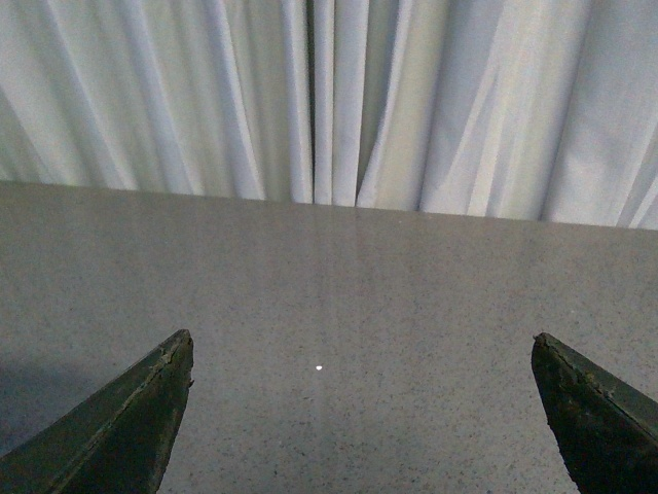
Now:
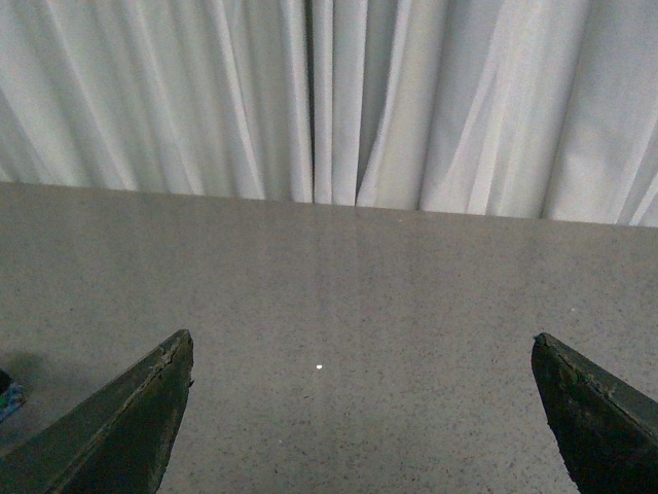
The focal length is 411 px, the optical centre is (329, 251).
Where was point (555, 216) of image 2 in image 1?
[555, 218]
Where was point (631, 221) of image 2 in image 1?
[631, 224]
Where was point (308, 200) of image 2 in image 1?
[308, 200]
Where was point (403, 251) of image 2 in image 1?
[403, 252]
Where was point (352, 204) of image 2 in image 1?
[351, 205]
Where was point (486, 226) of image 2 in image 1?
[486, 228]
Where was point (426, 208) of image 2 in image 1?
[426, 209]
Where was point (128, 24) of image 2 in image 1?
[128, 23]
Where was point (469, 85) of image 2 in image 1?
[470, 87]
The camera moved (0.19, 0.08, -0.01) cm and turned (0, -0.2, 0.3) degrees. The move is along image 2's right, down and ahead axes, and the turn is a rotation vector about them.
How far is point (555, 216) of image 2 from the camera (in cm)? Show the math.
In image 1: (555, 218)
Lens distortion: small
Corrected for the turn = (555, 218) rotated by (0, 0.2, -0.3) degrees = (557, 217)
Disparity in x = 557 − 555 = 2 px, too small to triangulate
Depth ≈ 61.4 cm
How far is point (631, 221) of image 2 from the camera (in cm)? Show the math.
In image 1: (631, 224)
Lens distortion: small
Corrected for the turn = (631, 224) rotated by (0, 0.2, -0.3) degrees = (633, 222)
Disparity in x = 633 − 631 = 2 px, too small to triangulate
Depth ≈ 58.2 cm
